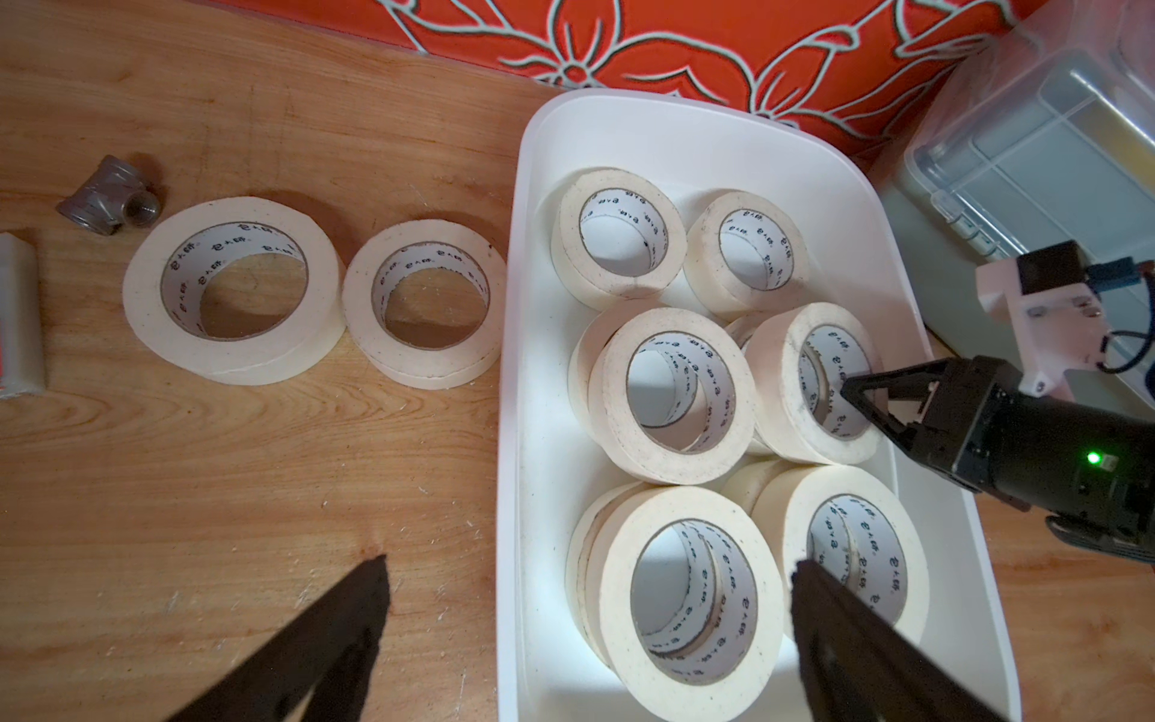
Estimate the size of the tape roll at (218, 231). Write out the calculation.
True size ≈ 12.1 cm
Edge pixels: (233, 197), (233, 384)
Size in the image = 384 - 197 = 187 px
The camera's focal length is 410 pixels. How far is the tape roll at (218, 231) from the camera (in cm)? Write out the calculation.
Depth = focal length × true size / size in the image = 410 × 12.1 / 187 = 26.5 cm
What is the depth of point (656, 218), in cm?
35.8
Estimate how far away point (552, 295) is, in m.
0.347
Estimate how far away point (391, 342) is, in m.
0.273
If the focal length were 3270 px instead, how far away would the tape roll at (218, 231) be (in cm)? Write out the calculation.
Depth = focal length × true size / size in the image = 3270 × 12.1 / 187 = 211.6 cm
